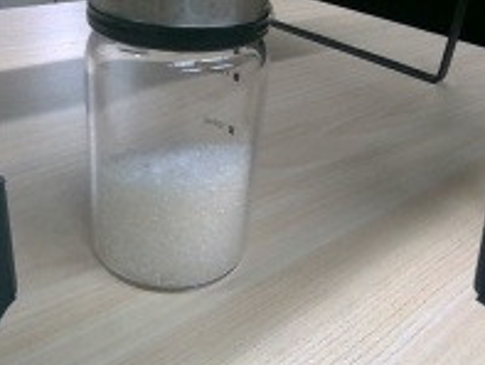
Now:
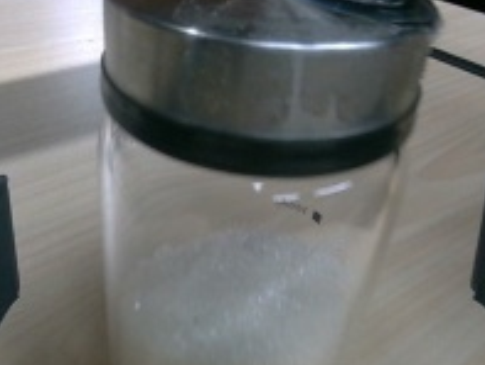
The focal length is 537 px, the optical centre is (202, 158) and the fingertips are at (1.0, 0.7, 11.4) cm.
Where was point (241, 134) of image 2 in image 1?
[162, 25]
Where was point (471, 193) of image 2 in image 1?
[369, 143]
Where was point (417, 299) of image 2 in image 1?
[314, 203]
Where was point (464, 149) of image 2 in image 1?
[369, 116]
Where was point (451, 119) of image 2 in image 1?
[363, 97]
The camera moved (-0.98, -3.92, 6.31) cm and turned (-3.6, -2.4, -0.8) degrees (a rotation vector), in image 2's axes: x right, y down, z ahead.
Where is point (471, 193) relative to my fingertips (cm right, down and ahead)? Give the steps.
Match in image 1: (369, 143)
Lens distortion: small
Without the rotation = (369, 143) rotated by (3.6, 2.4, 0.8) degrees = (395, 111)
Parallax in y = 111 - 193 = -82 px
Pixels from centre = 111 - 158 = -47 px
Depth = (focal length · move down - pixels from centre · move ahead) / parallax = (537 · (-3.92) - (-47) · 6.31) / (-82) = (-2105.04 - (-296.57)) / (-82) = -1808.47 / (-82) = 22.1 cm
Right of the camera = (x - centre x) · depth / focal length = (471 - 202) · 22.1 / 537 = 11.1 cm
Down from the camera = (y - centre y) · depth / focal length = (193 - 158) · 22.1 / 537 = 1.4 cm
From the fingertips = (right, down, depth) - fingertips = (11.1, 1.4, 22.1) - (1.0, 0.7, 11.4) = (10.1, 0.7, 10.7) cm
Between the fingers? no
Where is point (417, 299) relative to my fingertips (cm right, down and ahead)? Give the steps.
Match in image 1: (314, 203)
Lens distortion: small
Without the rotation = (314, 203) rotated by (3.6, 2.4, 0.8) degrees = (337, 171)
Parallax in y = 171 - 299 = -128 px
Pixels from centre = 171 - 158 = 13 px
Depth = (focal length · move down - pixels from centre · move ahead) / parallax = (537 · (-3.92) - 13 · 6.31) / (-128) = (-2105.04 - 82.03) / (-128) = -2187.07 / (-128) = 17.1 cm
Right of the camera = (x - centre x) · depth / focal length = (417 - 202) · 17.1 / 537 = 6.8 cm
Down from the camera = (y - centre y) · depth / focal length = (299 - 158) · 17.1 / 537 = 4.5 cm
From the fingertips = (right, down, depth) - fingertips = (6.8, 4.5, 17.1) - (1.0, 0.7, 11.4) = (5.8, 3.8, 5.7) cm
Between the fingers? no
